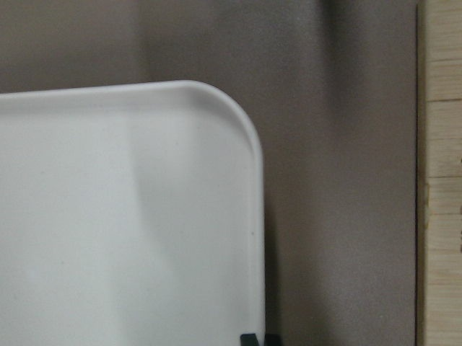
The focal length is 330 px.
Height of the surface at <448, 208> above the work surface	17 millimeters.
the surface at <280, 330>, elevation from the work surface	0 millimeters.
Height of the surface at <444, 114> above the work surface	16 millimeters.
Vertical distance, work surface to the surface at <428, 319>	16 millimeters.
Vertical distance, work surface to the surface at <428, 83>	16 millimeters.
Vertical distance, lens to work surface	235 millimeters.
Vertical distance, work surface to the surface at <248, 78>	0 millimeters.
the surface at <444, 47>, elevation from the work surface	16 millimeters.
